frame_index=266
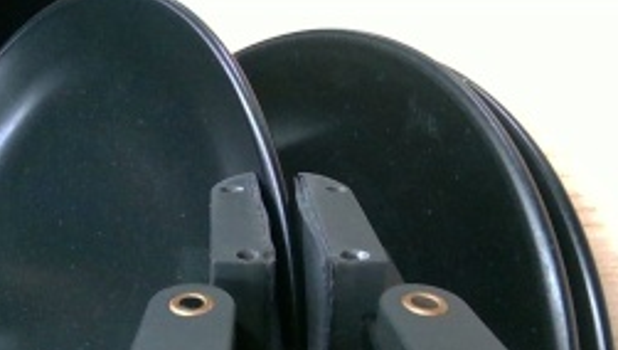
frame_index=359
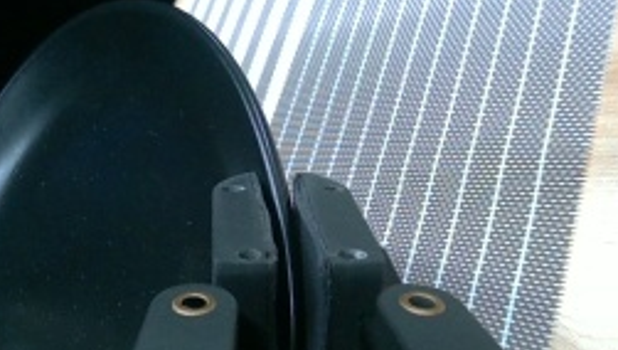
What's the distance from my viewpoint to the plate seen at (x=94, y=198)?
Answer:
17.8 cm
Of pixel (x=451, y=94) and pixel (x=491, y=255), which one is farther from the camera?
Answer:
Pixel (x=451, y=94)
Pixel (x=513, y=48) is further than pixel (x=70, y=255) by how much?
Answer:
4.2 cm
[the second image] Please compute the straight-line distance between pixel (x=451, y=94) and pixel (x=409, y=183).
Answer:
4.1 cm
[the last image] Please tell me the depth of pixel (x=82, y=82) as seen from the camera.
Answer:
18.6 cm
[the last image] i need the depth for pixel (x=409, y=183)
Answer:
22.2 cm
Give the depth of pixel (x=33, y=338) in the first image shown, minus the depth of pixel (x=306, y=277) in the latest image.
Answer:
8.3 cm
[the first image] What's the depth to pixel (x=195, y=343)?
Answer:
5.9 cm
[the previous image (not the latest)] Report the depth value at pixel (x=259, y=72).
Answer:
18.7 cm
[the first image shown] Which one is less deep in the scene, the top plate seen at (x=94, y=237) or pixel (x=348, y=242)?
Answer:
Pixel (x=348, y=242)
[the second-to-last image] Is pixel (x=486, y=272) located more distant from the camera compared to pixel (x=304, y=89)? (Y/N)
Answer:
N
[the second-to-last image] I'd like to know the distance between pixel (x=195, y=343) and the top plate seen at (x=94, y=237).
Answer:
12.0 cm
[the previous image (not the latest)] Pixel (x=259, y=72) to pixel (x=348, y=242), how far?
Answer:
12.0 cm
